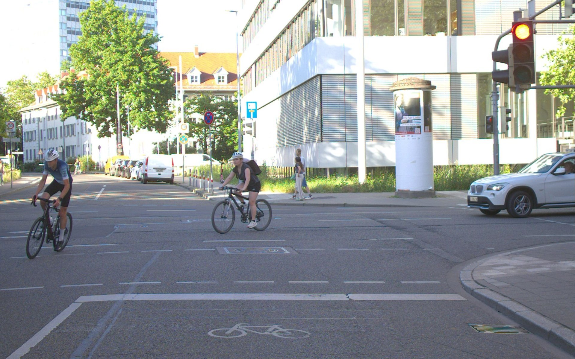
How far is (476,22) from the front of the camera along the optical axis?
47718mm

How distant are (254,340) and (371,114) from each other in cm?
3485

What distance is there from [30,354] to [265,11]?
72210 mm

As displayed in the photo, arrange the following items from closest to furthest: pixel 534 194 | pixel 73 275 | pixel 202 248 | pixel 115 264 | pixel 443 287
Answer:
pixel 443 287, pixel 73 275, pixel 115 264, pixel 202 248, pixel 534 194

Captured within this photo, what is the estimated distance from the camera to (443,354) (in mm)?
8333

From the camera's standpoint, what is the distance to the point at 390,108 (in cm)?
4733

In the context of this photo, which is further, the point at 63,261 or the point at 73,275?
the point at 63,261

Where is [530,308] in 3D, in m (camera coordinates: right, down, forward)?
(2.50, 1.35, 10.45)

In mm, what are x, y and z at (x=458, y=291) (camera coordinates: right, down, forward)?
(2059, 1375, 12249)

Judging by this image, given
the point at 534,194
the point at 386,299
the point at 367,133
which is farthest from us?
the point at 367,133

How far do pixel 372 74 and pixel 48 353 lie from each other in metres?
35.8

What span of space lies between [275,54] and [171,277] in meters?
59.3

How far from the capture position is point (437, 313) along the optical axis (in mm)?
10521

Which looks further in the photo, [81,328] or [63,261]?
[63,261]

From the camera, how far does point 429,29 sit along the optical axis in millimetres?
47592

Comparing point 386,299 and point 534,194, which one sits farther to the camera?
point 534,194

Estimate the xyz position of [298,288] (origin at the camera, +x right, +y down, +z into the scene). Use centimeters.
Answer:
(15, 134, 1228)

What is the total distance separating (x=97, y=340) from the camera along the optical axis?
8.71m

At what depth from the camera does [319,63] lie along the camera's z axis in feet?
161

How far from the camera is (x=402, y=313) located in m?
10.4

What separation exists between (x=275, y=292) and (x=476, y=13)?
125 feet

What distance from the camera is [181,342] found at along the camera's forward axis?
8643 mm

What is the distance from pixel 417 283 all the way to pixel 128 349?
17.6ft
